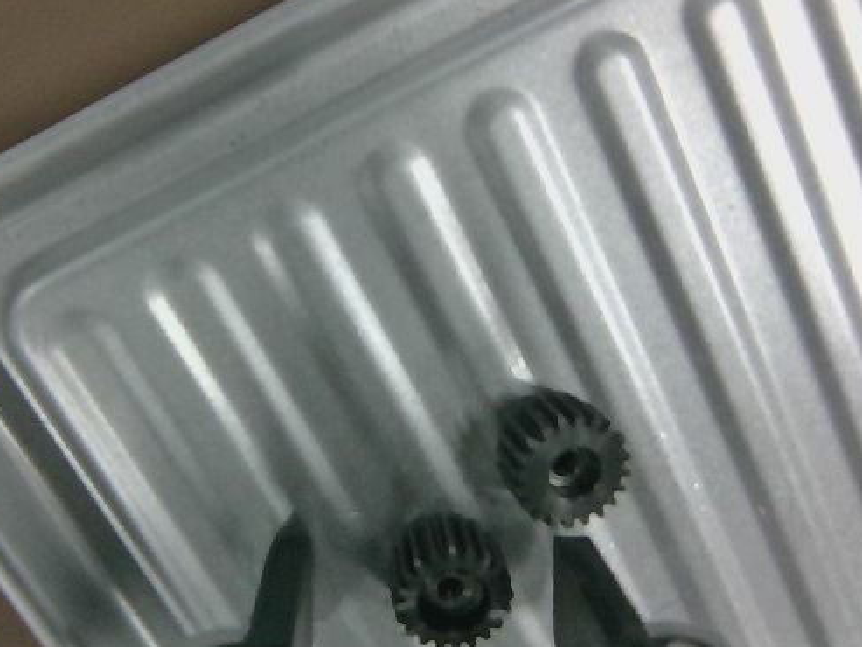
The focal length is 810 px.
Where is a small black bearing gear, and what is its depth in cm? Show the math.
Position in the image: (450, 583)
Edges: (392, 581), (509, 581)
Span in pixels = 509 - 392 = 117 px
Physical span ≈ 2.2 cm
Distance from the camera = focal length × physical span / span in pixels = 810 × 2.2 / 117 = 15.2 cm
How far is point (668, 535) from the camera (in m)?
0.160
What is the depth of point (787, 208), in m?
0.146
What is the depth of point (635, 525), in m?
0.159
